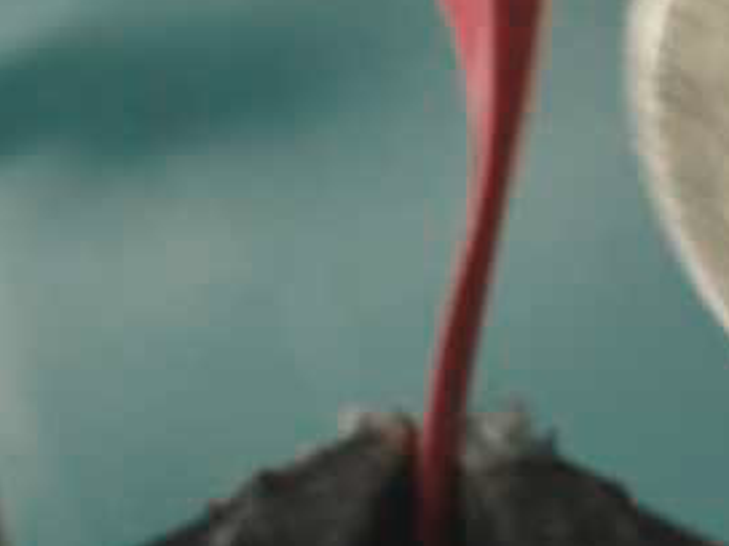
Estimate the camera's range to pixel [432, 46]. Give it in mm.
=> 317 mm.
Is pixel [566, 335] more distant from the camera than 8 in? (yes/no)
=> Yes.
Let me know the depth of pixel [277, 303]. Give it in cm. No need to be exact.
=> 34 cm.
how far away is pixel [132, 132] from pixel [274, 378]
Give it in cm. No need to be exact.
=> 6 cm.
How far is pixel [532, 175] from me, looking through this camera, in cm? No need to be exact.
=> 30 cm.
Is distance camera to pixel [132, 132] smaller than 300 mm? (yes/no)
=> No.
